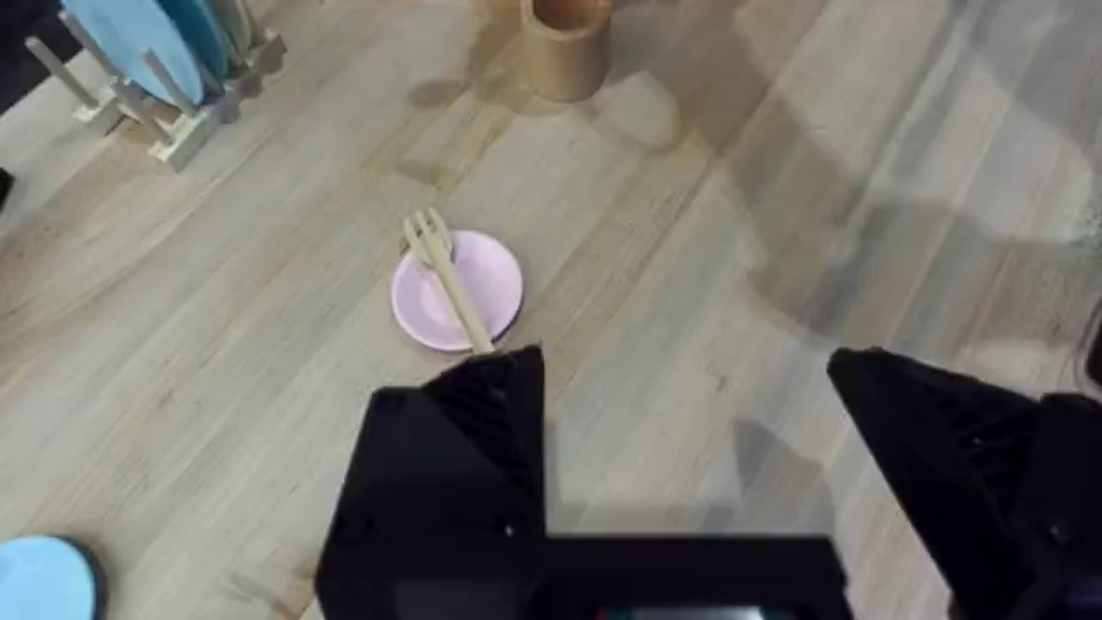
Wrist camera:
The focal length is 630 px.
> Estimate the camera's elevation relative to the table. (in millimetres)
352mm.
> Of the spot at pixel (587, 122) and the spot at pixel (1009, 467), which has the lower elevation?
The spot at pixel (587, 122).
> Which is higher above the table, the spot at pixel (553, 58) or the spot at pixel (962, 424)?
The spot at pixel (962, 424).
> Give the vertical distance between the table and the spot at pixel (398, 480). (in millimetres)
258mm.
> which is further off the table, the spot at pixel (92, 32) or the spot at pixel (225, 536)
The spot at pixel (92, 32).
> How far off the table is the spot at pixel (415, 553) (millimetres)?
268mm.
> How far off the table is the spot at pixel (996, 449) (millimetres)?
250mm.
